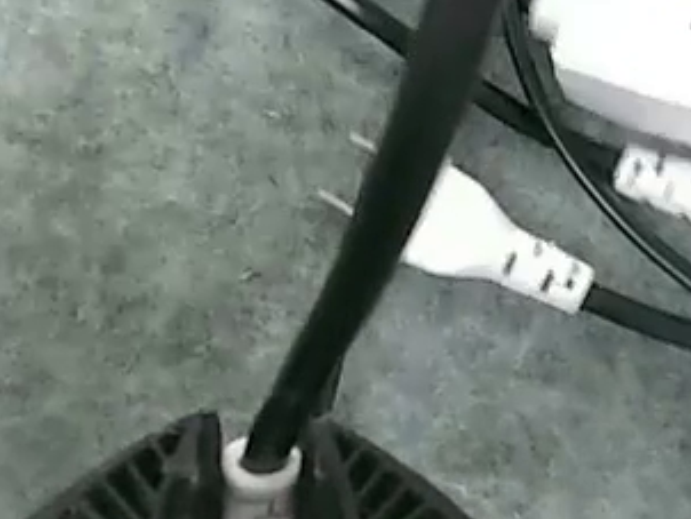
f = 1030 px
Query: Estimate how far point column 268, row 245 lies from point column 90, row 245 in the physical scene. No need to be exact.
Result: 4 cm.
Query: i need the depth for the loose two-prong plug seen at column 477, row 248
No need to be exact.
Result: 19 cm.
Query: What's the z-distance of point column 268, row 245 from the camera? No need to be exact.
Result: 21 cm.
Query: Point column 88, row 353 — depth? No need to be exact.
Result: 21 cm.
